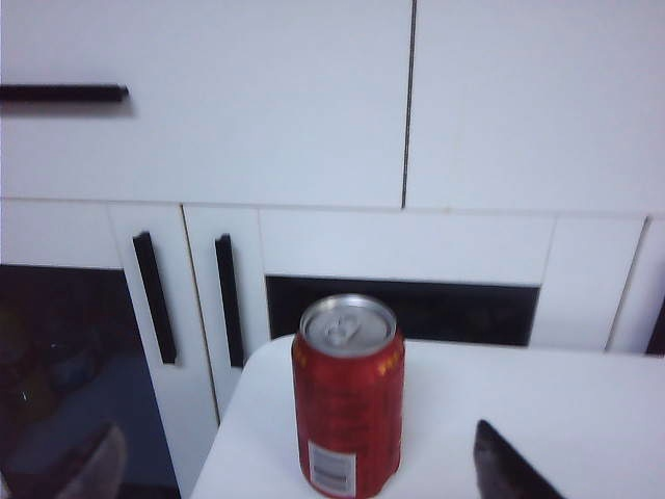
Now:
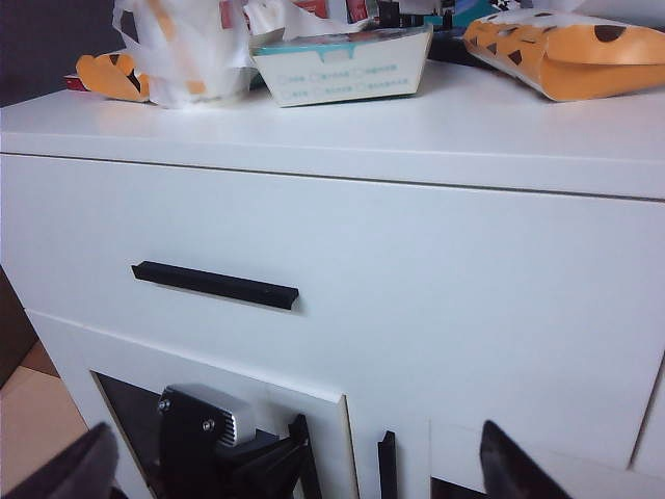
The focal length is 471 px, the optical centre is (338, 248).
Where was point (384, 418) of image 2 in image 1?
[219, 221]
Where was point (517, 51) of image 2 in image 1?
out of view
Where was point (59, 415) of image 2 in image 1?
out of view
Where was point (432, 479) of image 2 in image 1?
[266, 277]
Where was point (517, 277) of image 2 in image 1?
[306, 35]
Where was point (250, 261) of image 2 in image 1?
[79, 64]
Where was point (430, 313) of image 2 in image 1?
[246, 89]
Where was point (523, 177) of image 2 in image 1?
out of view
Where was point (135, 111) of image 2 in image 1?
out of view
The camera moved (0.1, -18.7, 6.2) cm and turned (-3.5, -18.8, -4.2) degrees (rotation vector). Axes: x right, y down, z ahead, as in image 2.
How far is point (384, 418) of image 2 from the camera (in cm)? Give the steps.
In image 1: (219, 221)
Lens distortion: small
With the camera's turn undone = (219, 221) rotated by (3.5, 18.8, 4.2) degrees = (379, 190)
Disparity in y = 190 - 418 = -228 px
Pixels from centre = 190 - 248 = -58 px
Depth = (focal length × move down - pixels from centre × move ahead) / disparity = (471 × (-18.7) - (-58) × 6.2) / (-228) = (-8807.7 - (-359.6)) / (-228) = -8448.1 / (-228) = 37.1 cm
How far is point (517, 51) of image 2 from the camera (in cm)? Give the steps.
In image 1: out of view, so can't triangulate
Depth ≈ 30.4 cm
